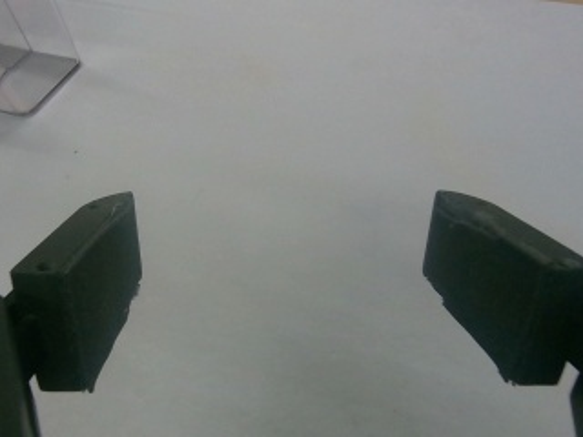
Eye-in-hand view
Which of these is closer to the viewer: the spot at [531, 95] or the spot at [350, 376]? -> the spot at [350, 376]
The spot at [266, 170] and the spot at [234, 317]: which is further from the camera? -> the spot at [266, 170]
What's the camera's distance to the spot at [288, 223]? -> 17.8 cm
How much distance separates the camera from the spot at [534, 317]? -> 7.0 cm
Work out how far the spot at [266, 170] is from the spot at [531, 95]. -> 15.8 cm
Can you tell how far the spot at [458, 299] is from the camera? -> 8.8 cm
